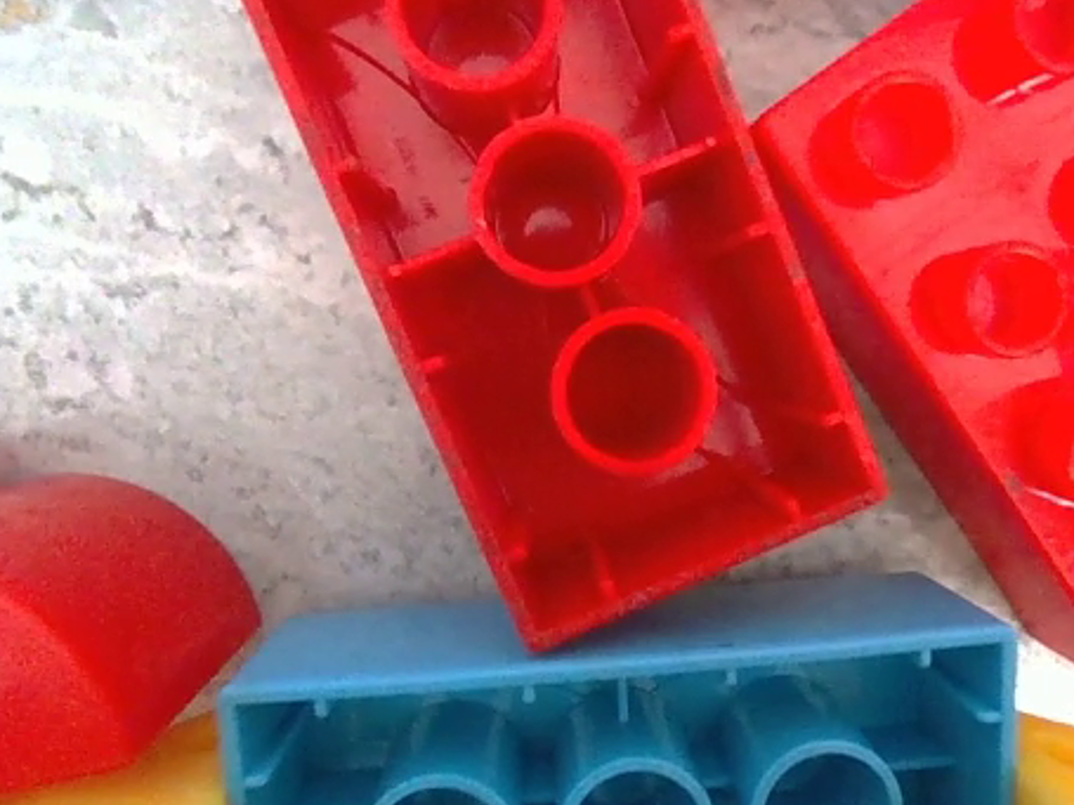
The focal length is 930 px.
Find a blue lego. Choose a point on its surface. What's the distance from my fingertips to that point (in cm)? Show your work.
Where the fingertips would meet: pixel (633, 760), depth ≈ 9.3 cm
Blue lego: pixel (754, 782), depth ≈ 7.6 cm
Ahead = object depth - fingertip depth = 7.6 - 9.3 = -1.7 cm
Right of the fingertips ≈ 1.0 cm
Down from the fingertips ≈ -0.4 cm
Total distance = sqrt(ahead^2 + right^2 + down^2) = sqrt((-1.7)^2 + 1.0^2 + (-0.4)^2) = 2.0 cm
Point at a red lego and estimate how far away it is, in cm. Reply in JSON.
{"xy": [1051, 293], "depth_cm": 7.6}
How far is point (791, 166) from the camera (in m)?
0.08
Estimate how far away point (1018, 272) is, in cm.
7.7
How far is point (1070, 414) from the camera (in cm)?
7.8
